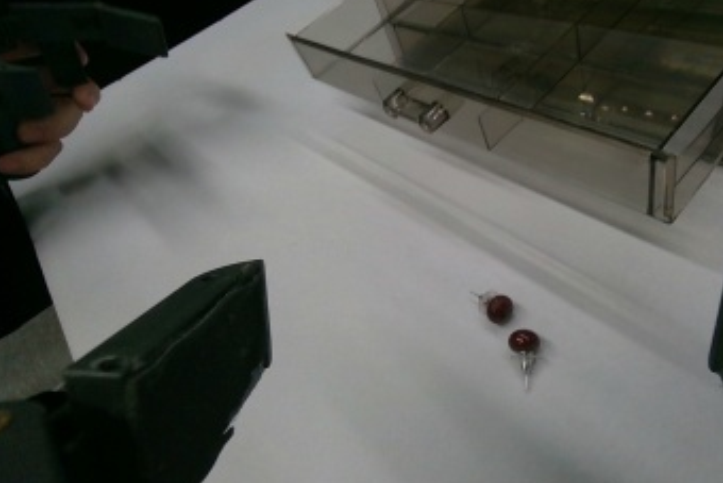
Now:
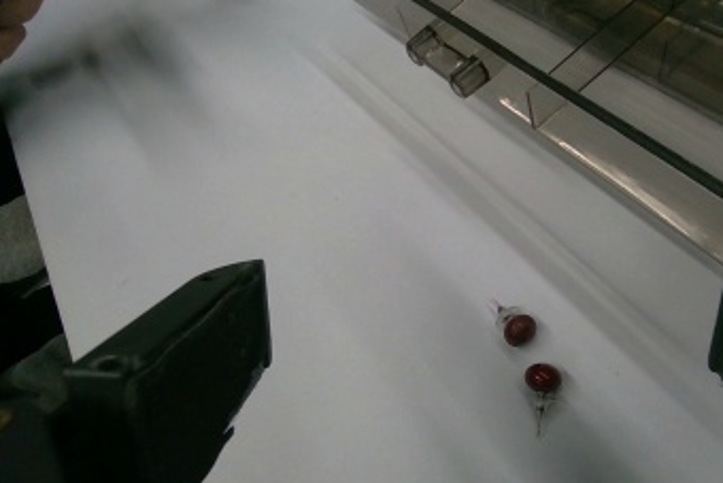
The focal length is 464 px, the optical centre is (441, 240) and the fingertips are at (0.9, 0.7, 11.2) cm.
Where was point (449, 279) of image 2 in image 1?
[435, 284]
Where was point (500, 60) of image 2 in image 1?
[457, 98]
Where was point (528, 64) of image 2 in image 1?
[479, 95]
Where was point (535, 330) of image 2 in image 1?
[512, 308]
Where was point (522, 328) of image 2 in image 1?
[499, 305]
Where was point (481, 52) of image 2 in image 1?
[441, 95]
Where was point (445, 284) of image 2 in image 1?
[431, 288]
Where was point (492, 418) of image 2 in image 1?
[484, 384]
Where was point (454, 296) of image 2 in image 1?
[440, 297]
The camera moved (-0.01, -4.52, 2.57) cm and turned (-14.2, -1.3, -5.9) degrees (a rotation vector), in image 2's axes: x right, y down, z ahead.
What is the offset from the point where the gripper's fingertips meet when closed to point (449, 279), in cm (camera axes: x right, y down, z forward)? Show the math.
Same point in image 1: (435, 284)
Lens distortion: small
With the camera's turn undone = (435, 284) rotated by (14.2, 1.3, 5.9) degrees = (447, 168)
Disparity in y = 168 − 279 = -111 px
Pixels from centre = 168 − 240 = -72 px
Depth = (focal length × move down − pixels from centre × move ahead) / disparity = (464 × (-4.52) − (-72) × 2.57) / (-111) = (-2097.28 − (-185.04)) / (-111) = -1912.24 / (-111) = 17.2 cm
Right of the camera = (x − centre x) × depth / focal length = (449 − 441) × 17.2 / 464 = 0.3 cm
Down from the camera = (y − centre y) × depth / focal length = (279 − 240) × 17.2 / 464 = 1.4 cm
Offset = (right, down, depth) − fingertips = (0.3, 1.4, 17.2) − (0.9, 0.7, 11.2) = (-0.6, 0.7, 6.0) cm
If I closed now, would that point be between the fingertips? no
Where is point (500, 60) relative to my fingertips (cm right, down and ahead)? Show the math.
Same point in image 1: (457, 98)
Lens distortion: small
With the camera's turn undone = (457, 98) rotated by (14.2, 1.3, 5.9) degrees = (493, -38)
Disparity in y = -38 − 60 = -98 px
Pixels from centre = -38 − 240 = -278 px
Depth = (focal length × move down − pixels from centre × move ahead) / disparity = (464 × (-4.52) − (-278) × 2.57) / (-98) = (-2097.28 − (-714.46)) / (-98) = -1382.82 / (-98) = 14.1 cm
Right of the camera = (x − centre x) × depth / focal length = (500 − 441) × 14.1 / 464 = 1.8 cm
Down from the camera = (y − centre y) × depth / focal length = (60 − 240) × 14.1 / 464 = -5.5 cm
Offset = (right, down, depth) − fingertips = (1.8, -5.5, 14.1) − (0.9, 0.7, 11.2) = (0.9, -6.2, 2.9) cm
If I closed now, would that point be between the fingertips? no
